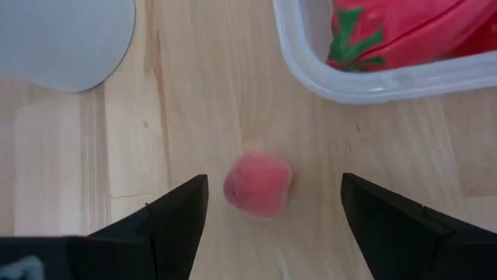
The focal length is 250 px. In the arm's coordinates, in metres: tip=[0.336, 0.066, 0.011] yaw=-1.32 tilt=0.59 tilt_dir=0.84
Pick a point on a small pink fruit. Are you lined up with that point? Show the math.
Small pink fruit: pixel (258, 184)
Where the gripper would land: (272, 184)
Gap right in the image ≈ -0.005 m
Gap up in the image ≈ 0.000 m
Image right, in the arm's axes = (cos(yaw), sin(yaw)) = (cos(-1.32), sin(-1.32)) = (0.248, -0.969)
Image up, in the arm's axes = (-sin(yaw), cos(yaw)) = (0.969, 0.248)
Move = gap right * image right + gap up * image up = -0.005 * (0.248, -0.969) + 0.000 * (0.969, 0.248) = (-0.001, 0.005) m
Goal = tip + move = (0.336, 0.066) + (-0.001, 0.005) = (0.335, 0.071) m
Length of the move = sqrt((-0.001)^2 + 0.005^2) = 0.005 m
Lined up (within 0.02 m)? 0.005 < 0.02, so yes
